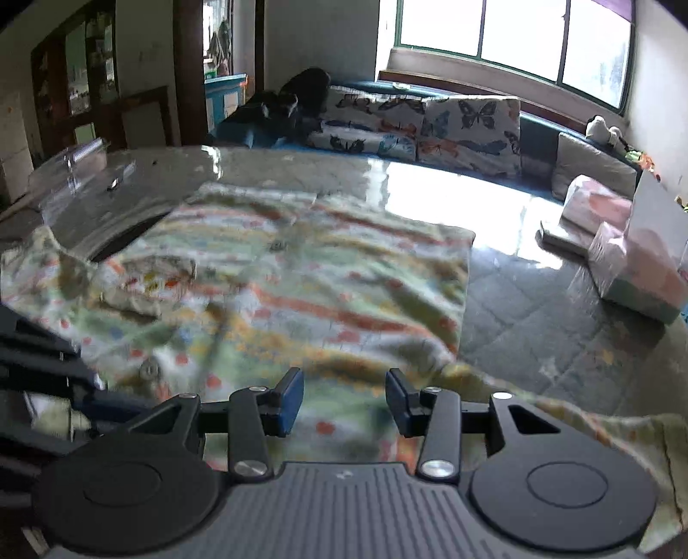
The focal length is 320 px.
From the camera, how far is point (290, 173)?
1.418 feet

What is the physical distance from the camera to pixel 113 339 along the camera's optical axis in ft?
0.61

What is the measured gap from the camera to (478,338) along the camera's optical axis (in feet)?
0.70

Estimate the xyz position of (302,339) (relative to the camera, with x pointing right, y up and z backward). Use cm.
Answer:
(-2.6, -2.6, -20.4)

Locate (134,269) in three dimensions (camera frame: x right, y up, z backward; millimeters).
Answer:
(-197, 28, -256)

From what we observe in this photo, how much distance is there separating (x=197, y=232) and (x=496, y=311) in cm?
29.8

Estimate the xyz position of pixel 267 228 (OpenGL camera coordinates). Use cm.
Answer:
(-7.7, 7.2, -31.4)

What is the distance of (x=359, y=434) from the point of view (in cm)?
15.5

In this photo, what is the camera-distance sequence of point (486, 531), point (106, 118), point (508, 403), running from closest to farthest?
point (486, 531) → point (508, 403) → point (106, 118)

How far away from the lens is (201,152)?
53.3cm

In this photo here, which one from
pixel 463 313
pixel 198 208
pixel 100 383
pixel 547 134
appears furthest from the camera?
pixel 547 134

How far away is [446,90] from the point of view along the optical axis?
5.648 ft

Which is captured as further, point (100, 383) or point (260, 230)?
point (260, 230)

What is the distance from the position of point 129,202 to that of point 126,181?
122 mm

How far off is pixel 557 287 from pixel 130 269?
415 millimetres

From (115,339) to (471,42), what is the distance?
2.89 m

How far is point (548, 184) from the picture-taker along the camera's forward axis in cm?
152.5

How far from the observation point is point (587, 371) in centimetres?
18.9

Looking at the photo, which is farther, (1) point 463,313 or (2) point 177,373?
(1) point 463,313

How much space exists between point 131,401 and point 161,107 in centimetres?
295.3

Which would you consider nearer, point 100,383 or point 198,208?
point 100,383

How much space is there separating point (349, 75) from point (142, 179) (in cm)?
179.4

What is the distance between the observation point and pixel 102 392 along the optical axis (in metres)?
0.12
